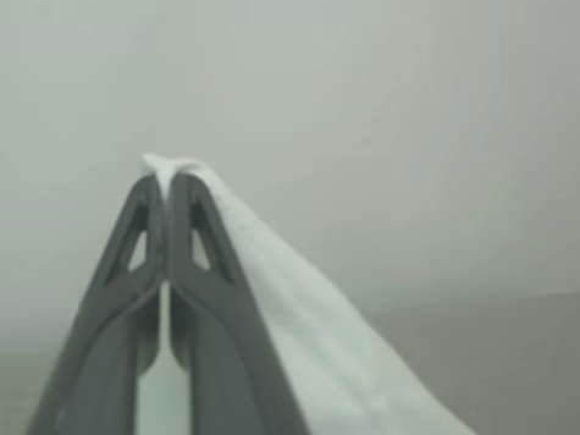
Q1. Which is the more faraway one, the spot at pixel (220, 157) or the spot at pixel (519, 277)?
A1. the spot at pixel (519, 277)

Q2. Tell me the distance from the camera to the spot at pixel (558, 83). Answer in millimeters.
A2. approximately 745 millimetres

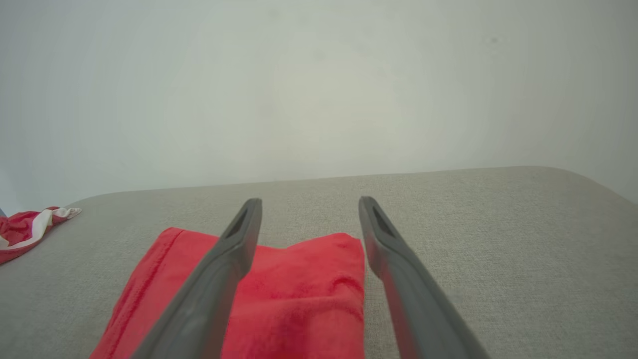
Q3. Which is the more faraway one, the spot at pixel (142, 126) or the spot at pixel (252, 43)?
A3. the spot at pixel (142, 126)

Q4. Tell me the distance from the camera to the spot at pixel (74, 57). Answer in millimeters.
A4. approximately 584 millimetres

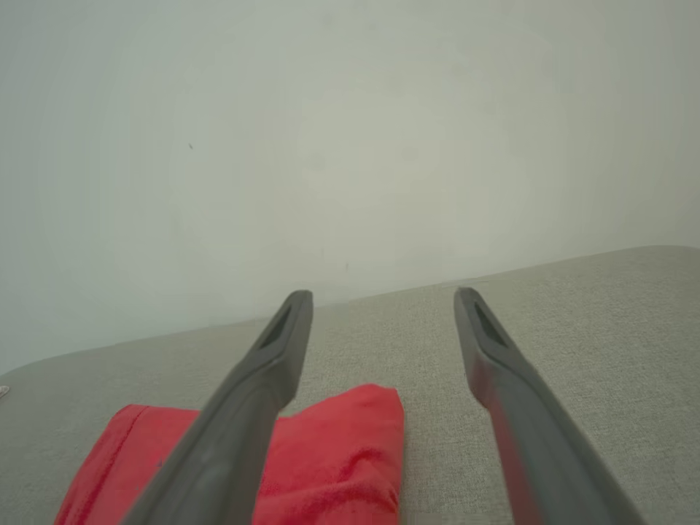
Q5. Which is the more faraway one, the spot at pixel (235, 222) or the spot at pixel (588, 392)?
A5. the spot at pixel (235, 222)

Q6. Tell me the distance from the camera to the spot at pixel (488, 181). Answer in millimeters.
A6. approximately 548 millimetres

